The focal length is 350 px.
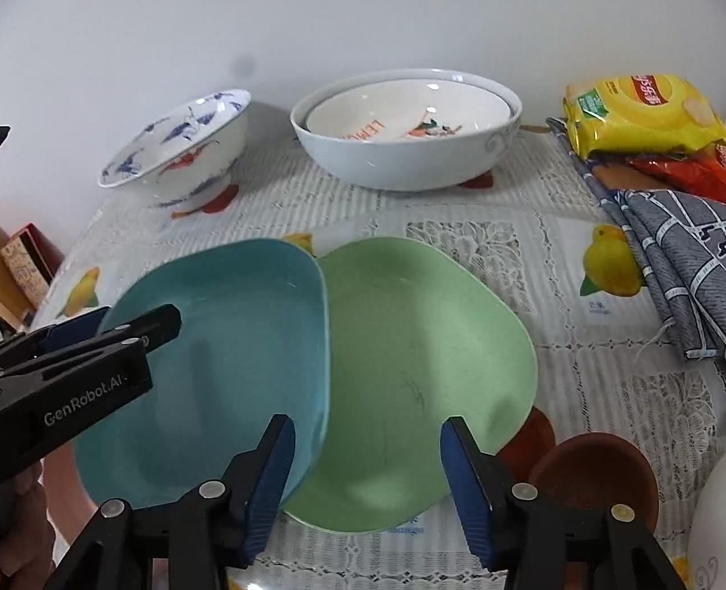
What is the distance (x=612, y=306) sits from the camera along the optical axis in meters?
0.186

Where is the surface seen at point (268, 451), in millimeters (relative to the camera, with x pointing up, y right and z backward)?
(-43, -27, -88)

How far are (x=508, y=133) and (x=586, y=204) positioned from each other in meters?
0.100

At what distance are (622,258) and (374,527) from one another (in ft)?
0.786

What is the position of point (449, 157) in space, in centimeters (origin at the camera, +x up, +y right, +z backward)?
(9.3, 5.7, -21.7)

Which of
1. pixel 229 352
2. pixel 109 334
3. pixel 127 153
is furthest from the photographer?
pixel 127 153

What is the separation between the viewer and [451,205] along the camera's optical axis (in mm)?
251

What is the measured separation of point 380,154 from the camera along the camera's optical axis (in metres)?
0.217

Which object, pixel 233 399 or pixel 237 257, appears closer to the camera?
pixel 233 399

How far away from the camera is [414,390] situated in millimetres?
173

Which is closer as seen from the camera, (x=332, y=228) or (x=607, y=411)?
(x=607, y=411)

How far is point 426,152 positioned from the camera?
211 mm

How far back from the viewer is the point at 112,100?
332mm

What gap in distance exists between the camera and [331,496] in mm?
137

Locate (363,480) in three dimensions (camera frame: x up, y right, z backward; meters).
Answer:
(-0.087, 0.000, -0.148)

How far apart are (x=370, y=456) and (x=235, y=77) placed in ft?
1.369

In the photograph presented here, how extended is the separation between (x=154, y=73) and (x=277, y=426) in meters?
0.460

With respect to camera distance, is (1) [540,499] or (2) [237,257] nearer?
(1) [540,499]

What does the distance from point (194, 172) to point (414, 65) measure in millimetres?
258

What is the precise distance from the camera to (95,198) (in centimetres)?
45.0

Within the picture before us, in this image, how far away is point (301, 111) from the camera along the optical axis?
283 millimetres

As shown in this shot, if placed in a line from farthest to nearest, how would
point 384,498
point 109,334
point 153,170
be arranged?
1. point 153,170
2. point 384,498
3. point 109,334

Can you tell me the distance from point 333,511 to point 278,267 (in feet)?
0.384
